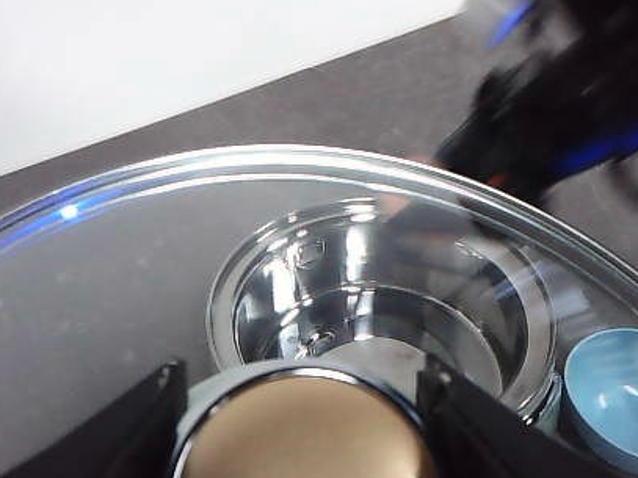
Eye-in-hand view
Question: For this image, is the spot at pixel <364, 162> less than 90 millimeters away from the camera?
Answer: nope

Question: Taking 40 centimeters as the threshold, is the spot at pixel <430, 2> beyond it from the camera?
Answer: yep

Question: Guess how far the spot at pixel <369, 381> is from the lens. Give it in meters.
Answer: 0.110 meters

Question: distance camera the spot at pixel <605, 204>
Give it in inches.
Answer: 29.7 inches

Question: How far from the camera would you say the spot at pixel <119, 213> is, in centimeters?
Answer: 20.6 centimeters

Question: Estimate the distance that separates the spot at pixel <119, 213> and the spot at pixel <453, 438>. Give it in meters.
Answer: 0.131 meters

